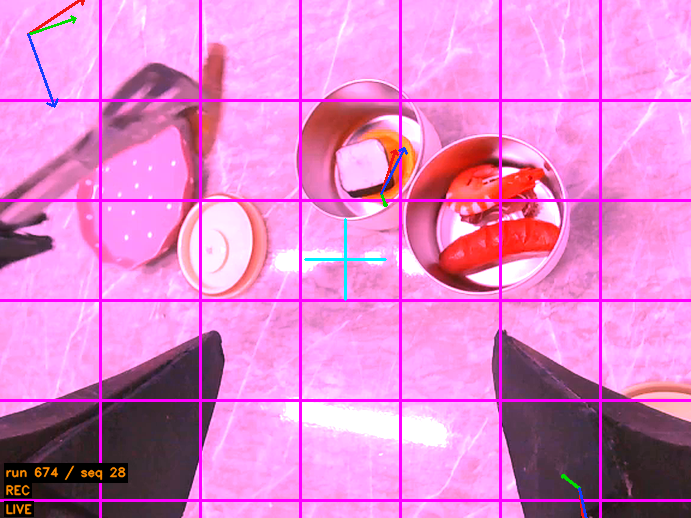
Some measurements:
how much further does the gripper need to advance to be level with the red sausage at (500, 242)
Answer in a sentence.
In the pointing direction, the distance still to close between the jaws and the red sausage at (500, 242) is 172 millimetres.
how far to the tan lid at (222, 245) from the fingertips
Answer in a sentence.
Distance from the claw tips to the tan lid at (222, 245) is estimated at 389 millimetres.
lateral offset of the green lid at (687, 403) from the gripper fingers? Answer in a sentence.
Compared with the fingertips, the green lid at (687, 403) sits off to the side by 220 millimetres right.
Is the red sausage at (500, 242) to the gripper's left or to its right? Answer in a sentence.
To center on the red sausage at (500, 242), the arm must translate right.
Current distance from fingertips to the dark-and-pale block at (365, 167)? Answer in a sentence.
Distance from the claw tips to the dark-and-pale block at (365, 167) is estimated at 267 millimetres.
